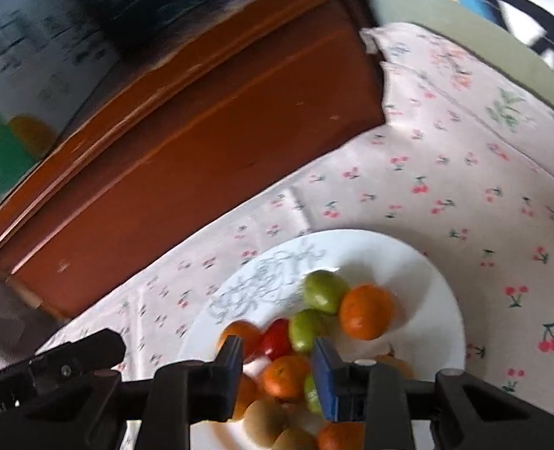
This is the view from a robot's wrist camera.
How far away does the point at (27, 199) sit from the point where this was shot?
a: 130mm
b: 202mm
c: 84mm
d: 312mm
d: 312mm
How far away does the point at (90, 124) sit from the point where this was shot?
a: 192mm
b: 291mm
c: 126mm
b: 291mm
How far away does the point at (509, 133) sit from the point where this was shot?
a: 119mm
b: 203mm
b: 203mm
How far away does the point at (391, 98) sit from the point where this was shot?
a: 1014mm
b: 186mm
c: 328mm
d: 577mm
c: 328mm
How far away does the point at (396, 58) sit from the point where this was shot?
a: 726mm
b: 462mm
c: 294mm
c: 294mm
How far away does the point at (405, 296) sit from the point where this was shot?
a: 445mm
b: 235mm
b: 235mm
What is the Euclidean distance between the point at (90, 124) and the point at (396, 58)?
a: 367mm
b: 532mm
c: 253mm
d: 174mm
c: 253mm
Determine whether the point at (240, 253) is positioned at a distance of less than 200mm from the camera.
a: No
b: Yes
a: No
